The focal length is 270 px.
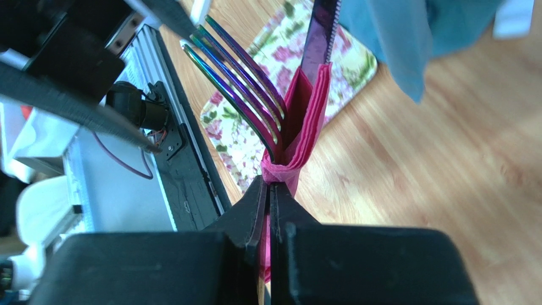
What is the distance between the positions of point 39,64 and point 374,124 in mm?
354

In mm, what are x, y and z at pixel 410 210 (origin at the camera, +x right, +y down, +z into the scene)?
(176, 72, 334)

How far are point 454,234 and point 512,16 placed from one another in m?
0.237

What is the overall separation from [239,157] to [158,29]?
475mm

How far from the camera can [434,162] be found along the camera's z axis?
326 millimetres

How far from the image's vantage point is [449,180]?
31.5 cm

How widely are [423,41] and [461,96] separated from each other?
178 mm

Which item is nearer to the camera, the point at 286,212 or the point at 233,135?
the point at 286,212

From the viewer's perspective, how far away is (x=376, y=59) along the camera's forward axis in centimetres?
36.9

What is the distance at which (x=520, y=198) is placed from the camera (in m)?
0.278

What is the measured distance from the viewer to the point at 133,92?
540 mm

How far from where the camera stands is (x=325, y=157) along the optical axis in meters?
0.407

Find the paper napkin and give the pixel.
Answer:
[304,121]

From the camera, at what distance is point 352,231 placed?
34 mm

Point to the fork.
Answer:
(270,131)

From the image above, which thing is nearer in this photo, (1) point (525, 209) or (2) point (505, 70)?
(1) point (525, 209)

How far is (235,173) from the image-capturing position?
496 millimetres

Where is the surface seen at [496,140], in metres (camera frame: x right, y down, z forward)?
(0.250, -0.013, 0.294)

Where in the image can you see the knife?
[318, 35]
